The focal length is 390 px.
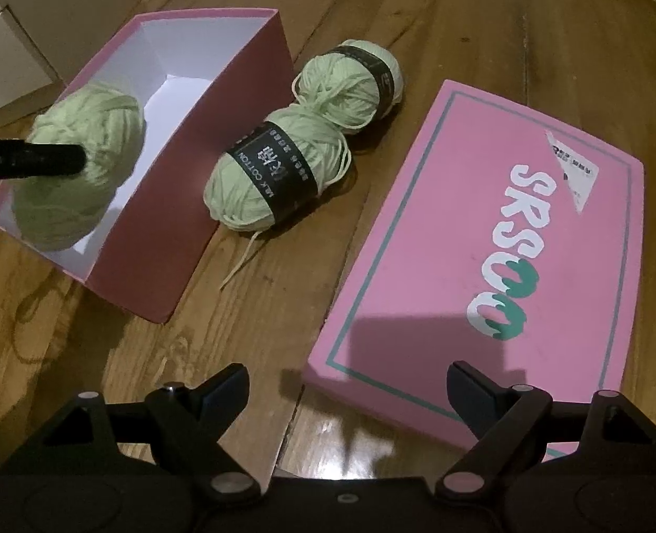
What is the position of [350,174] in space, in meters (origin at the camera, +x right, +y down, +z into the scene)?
(0.019, -0.078, 0.326)

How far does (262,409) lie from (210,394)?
170mm

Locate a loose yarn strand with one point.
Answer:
[242, 261]

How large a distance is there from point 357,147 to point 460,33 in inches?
9.03

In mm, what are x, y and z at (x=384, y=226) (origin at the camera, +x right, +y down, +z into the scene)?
(37, -26, 254)

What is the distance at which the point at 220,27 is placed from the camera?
0.318 metres

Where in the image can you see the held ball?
(90,170)

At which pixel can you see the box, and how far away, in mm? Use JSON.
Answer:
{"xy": [226, 104], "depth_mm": 275}

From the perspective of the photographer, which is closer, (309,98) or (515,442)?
(515,442)

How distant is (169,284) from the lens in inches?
11.07

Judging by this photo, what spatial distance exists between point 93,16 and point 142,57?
258 millimetres

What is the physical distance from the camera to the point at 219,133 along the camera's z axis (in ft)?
0.921

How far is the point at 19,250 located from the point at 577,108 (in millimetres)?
659

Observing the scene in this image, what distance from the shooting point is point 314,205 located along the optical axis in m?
0.316

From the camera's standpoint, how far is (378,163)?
1.072ft

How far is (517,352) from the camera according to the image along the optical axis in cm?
21.0

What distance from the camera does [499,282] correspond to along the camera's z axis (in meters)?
0.230

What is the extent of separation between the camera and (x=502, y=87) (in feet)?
1.163

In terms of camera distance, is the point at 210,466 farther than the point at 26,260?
No

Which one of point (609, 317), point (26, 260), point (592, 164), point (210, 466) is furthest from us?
point (26, 260)

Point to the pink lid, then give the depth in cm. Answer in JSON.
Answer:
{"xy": [484, 261], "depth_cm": 23.7}
